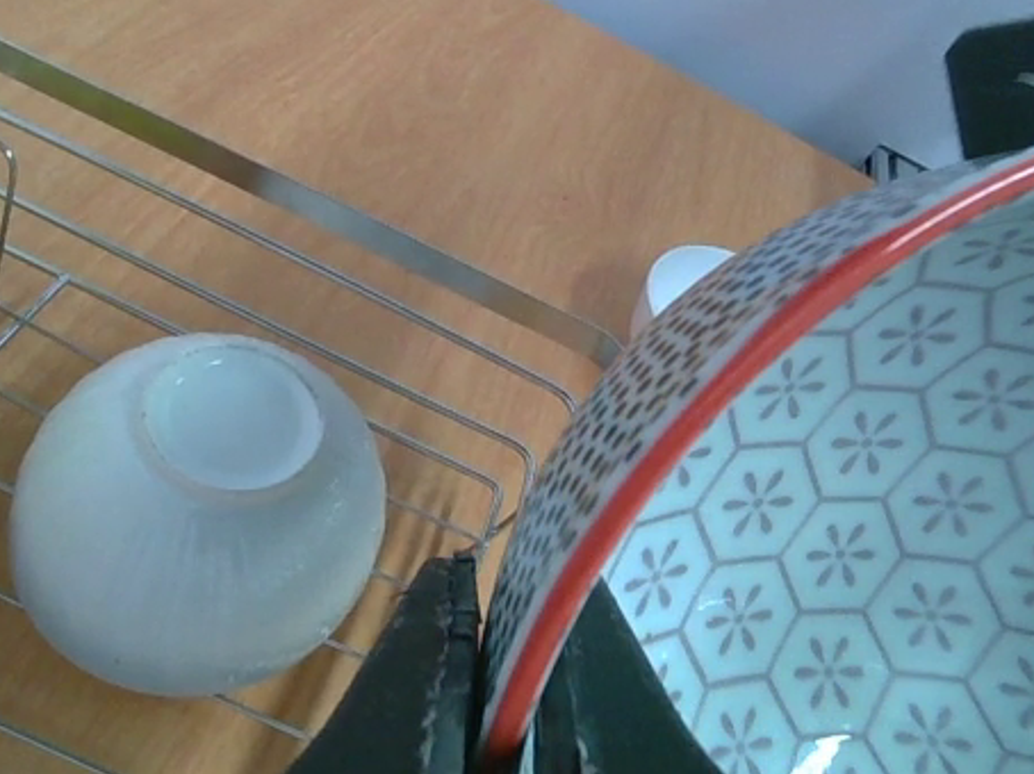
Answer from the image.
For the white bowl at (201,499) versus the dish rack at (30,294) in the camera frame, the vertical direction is down.
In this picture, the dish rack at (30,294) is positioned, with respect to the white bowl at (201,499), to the left.
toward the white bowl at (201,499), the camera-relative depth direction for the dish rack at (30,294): closer
